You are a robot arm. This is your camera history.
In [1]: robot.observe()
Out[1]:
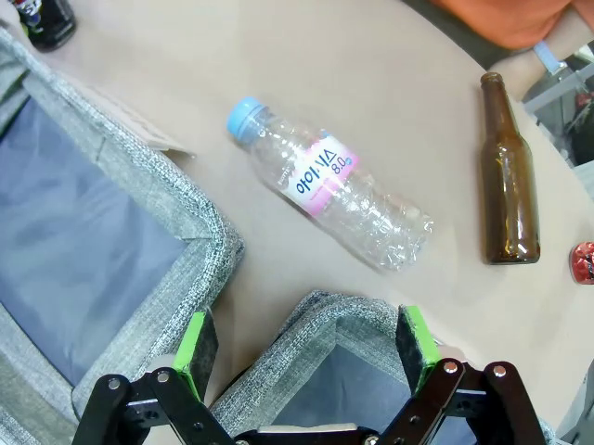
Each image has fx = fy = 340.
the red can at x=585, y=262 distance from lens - 11.3 inches
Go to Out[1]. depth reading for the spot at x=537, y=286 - 11.6 inches
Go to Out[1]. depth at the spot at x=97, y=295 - 8.7 inches
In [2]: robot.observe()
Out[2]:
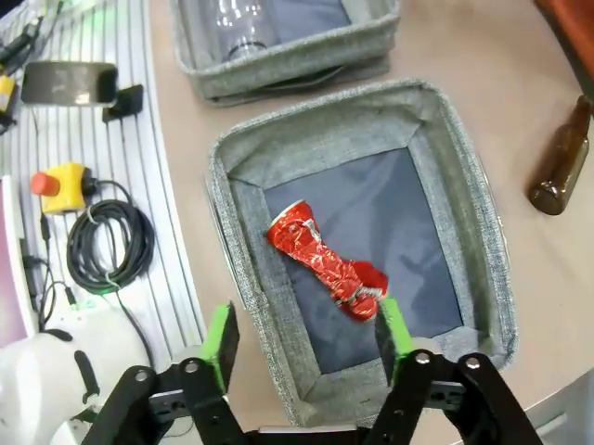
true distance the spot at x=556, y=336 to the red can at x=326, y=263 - 12.7 inches
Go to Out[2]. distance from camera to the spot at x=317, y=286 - 13.1 inches
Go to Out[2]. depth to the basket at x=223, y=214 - 10.6 inches
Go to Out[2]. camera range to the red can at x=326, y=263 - 11.5 inches
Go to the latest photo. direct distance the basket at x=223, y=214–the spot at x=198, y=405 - 7.9 inches
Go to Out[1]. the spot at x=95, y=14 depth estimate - 10.2 inches
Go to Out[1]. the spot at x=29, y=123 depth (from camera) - 9.1 inches
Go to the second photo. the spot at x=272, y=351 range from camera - 10.9 inches
